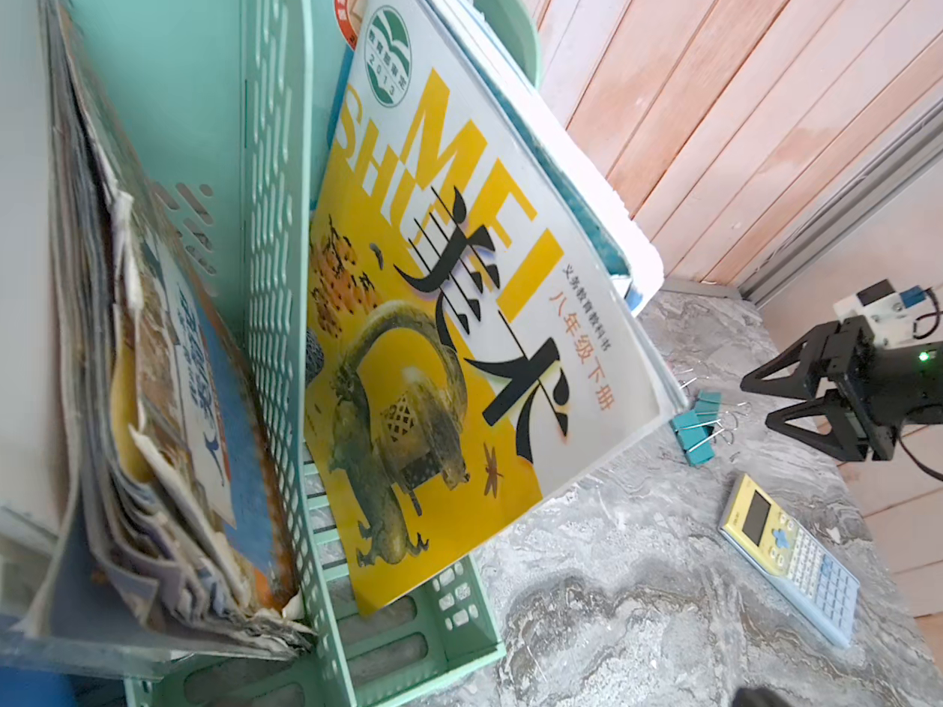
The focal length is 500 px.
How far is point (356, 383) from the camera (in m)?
0.292
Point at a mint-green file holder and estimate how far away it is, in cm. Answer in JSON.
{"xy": [196, 36], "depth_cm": 20.3}
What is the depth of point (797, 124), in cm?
52.6
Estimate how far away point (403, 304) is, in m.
0.237
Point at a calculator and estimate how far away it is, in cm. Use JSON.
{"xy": [766, 533], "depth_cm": 50.2}
